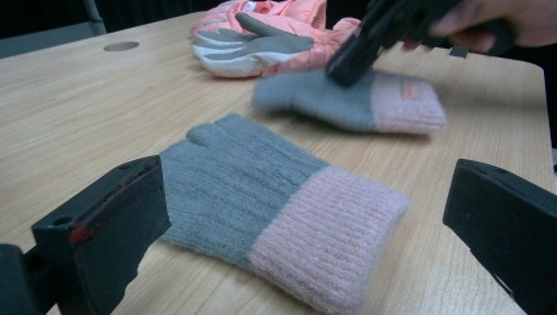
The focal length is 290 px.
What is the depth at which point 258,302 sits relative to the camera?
4.97 inches

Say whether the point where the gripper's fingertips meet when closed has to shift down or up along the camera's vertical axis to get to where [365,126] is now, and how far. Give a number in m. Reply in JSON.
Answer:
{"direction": "up", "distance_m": 0.032}

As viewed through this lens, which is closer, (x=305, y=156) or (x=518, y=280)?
(x=518, y=280)

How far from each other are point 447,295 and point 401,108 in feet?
0.474

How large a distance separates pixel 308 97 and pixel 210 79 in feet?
0.445

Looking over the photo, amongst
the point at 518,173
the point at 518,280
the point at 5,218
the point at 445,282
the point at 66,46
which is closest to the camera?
the point at 518,280

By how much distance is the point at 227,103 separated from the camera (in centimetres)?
27.7

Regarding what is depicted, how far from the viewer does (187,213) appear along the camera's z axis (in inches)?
6.16

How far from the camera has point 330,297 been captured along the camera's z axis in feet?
0.381

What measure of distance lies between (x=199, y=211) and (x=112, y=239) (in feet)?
0.290

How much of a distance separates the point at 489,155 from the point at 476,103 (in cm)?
9.1

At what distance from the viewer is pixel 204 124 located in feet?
0.735

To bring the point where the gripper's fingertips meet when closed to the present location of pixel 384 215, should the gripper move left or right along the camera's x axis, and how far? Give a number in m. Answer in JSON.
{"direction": "right", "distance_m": 0.042}

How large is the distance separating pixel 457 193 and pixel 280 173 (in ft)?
0.347

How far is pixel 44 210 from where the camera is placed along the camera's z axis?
0.170 m

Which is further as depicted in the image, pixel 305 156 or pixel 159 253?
pixel 305 156

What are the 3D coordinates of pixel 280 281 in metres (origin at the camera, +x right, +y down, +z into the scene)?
(0.001, 0.055, 0.126)

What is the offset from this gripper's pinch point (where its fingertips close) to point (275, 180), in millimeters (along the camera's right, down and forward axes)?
(-12, 6, 58)

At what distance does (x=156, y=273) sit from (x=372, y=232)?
0.105 metres

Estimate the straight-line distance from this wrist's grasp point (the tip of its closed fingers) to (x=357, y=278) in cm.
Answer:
4.9

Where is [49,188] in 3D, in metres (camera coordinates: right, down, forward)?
(-0.150, 0.020, 0.185)

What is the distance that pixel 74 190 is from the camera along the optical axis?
18.3 cm

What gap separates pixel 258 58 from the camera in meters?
0.299

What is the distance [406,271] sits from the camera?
0.137m

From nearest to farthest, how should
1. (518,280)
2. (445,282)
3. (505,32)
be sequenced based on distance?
(518,280) < (445,282) < (505,32)

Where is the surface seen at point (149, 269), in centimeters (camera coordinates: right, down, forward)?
(-6.4, 5.5, 13.9)

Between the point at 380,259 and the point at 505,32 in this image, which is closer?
the point at 380,259
